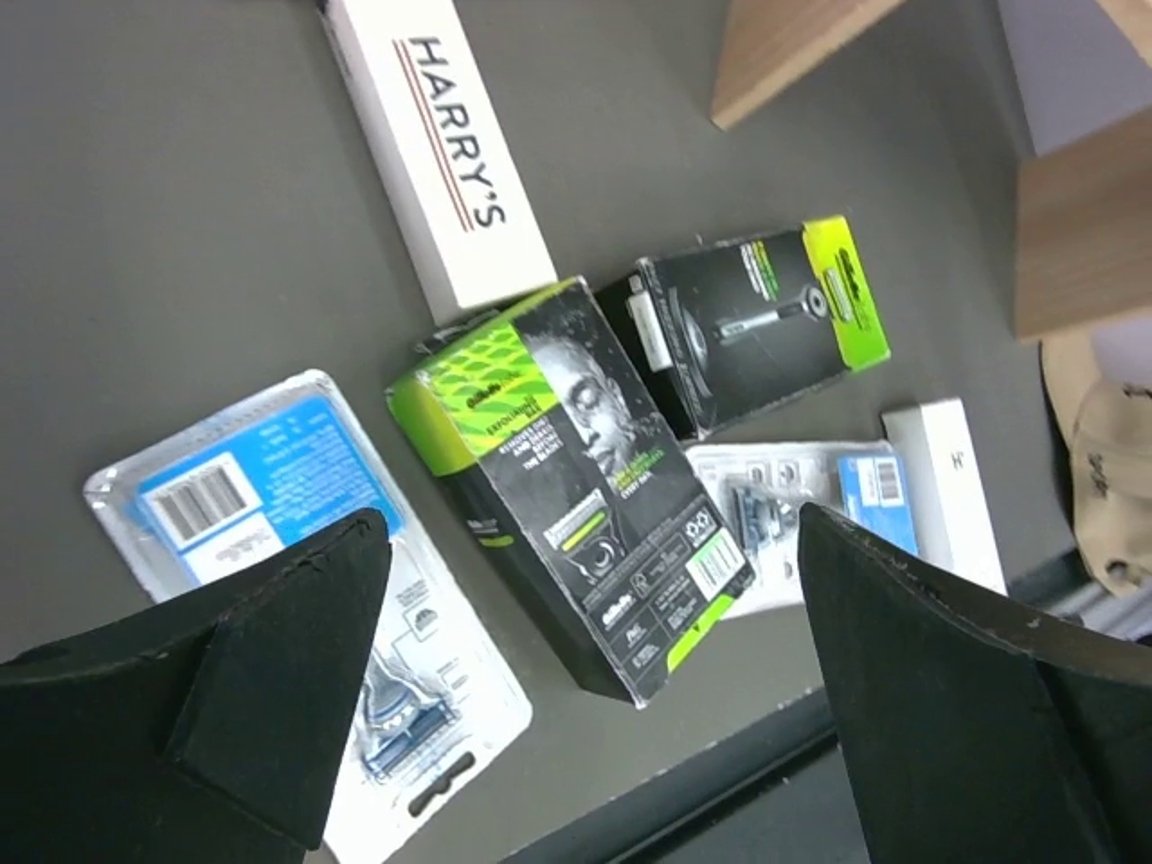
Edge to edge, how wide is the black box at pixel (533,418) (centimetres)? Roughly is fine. The black box at pixel (533,418): about 11 cm.
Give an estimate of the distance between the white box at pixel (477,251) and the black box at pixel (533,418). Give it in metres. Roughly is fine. Around 0.09 m.
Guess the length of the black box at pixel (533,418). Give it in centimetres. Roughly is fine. That's around 18 cm.
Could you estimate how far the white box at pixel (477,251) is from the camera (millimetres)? Close to 334 mm.
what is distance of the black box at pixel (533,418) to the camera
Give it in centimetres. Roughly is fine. Maybe 31 cm.
